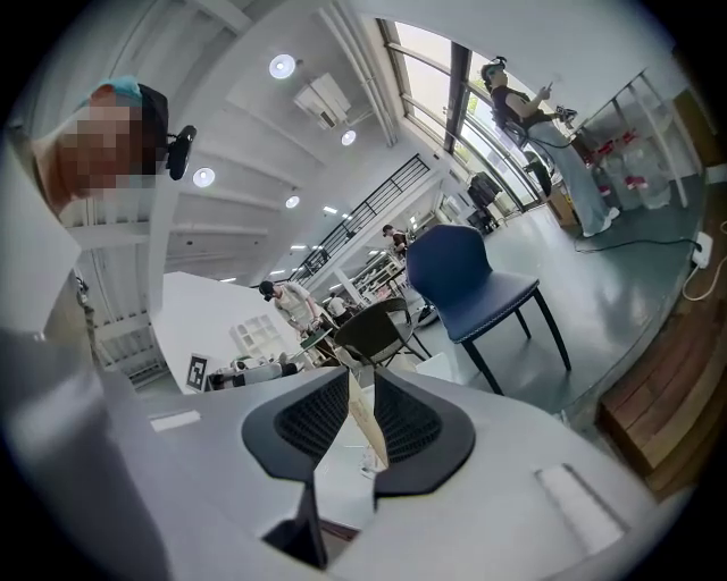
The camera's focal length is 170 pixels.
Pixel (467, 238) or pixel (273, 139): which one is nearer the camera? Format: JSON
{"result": "pixel (467, 238)"}
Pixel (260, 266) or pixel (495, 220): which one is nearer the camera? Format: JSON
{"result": "pixel (495, 220)"}
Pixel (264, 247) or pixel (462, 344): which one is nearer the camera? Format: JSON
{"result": "pixel (462, 344)"}
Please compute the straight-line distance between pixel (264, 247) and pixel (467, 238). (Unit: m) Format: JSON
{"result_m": 8.77}
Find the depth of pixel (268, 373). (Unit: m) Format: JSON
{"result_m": 0.22}
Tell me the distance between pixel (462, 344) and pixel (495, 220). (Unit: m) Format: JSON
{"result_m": 5.01}
